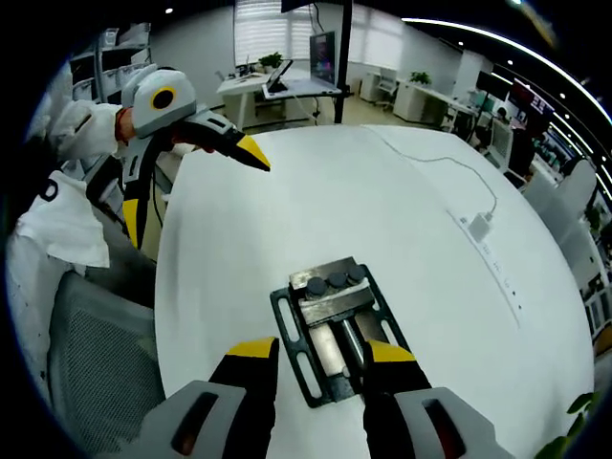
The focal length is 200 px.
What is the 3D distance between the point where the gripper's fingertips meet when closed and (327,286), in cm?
8.5

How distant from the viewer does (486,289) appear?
262mm

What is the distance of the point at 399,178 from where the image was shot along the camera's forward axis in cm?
42.7

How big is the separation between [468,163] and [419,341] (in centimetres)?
70.1

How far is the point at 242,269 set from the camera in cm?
27.1

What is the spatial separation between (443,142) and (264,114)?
2.75 meters

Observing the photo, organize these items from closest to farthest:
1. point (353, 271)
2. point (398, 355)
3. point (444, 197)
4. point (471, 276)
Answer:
point (398, 355), point (353, 271), point (471, 276), point (444, 197)

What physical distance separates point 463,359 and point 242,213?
1.390 ft

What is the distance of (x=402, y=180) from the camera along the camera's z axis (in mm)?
422

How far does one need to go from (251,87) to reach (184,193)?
1.59 m

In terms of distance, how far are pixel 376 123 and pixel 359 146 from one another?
2.68m

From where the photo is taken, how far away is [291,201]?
0.36 m

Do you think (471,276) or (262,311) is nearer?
(262,311)

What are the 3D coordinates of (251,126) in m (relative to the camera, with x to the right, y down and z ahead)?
(-0.858, -1.576, 2.323)

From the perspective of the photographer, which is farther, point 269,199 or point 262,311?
point 269,199

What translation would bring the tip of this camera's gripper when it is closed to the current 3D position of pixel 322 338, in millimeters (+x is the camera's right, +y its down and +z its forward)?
(4, 38, 72)

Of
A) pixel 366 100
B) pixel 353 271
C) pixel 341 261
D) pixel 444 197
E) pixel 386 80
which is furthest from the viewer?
pixel 366 100

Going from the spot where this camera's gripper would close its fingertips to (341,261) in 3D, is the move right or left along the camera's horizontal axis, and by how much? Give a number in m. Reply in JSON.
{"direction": "right", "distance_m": 0.027}

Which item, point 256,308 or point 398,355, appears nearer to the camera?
point 398,355

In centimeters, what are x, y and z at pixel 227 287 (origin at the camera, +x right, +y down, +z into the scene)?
(-12.0, 6.0, 25.3)

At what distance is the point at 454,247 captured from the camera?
0.32 m

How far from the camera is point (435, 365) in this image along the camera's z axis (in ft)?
0.64

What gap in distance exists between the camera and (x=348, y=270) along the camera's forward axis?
20.7 cm

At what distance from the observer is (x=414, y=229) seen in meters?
0.33

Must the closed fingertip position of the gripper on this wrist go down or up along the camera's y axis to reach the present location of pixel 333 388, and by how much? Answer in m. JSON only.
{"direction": "down", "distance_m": 0.086}

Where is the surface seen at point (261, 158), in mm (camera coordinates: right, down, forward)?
(-58, -92, 201)

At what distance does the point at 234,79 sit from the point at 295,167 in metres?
2.34
